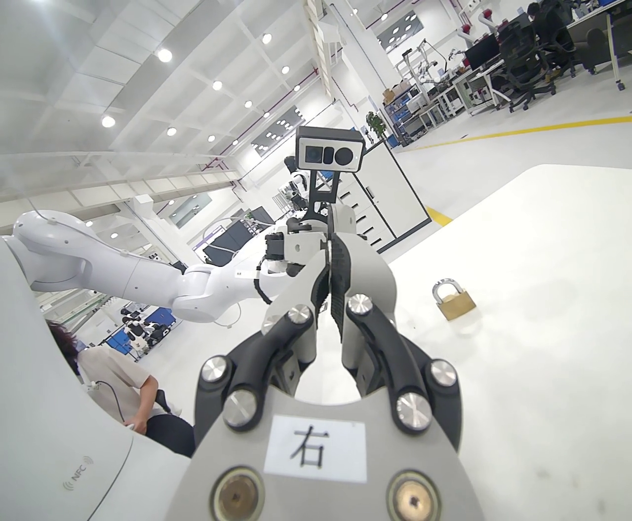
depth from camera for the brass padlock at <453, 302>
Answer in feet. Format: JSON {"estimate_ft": 1.1}
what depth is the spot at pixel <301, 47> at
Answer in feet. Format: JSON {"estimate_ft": 16.3}
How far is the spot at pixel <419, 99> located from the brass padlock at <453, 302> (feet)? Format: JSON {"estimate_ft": 20.3}
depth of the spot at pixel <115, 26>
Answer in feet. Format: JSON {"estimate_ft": 7.8}
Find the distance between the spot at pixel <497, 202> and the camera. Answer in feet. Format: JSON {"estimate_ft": 1.6}
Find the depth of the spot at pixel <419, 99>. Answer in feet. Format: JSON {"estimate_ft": 16.8}
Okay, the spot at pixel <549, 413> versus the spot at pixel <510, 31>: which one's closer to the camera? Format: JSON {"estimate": "spot at pixel <549, 413>"}
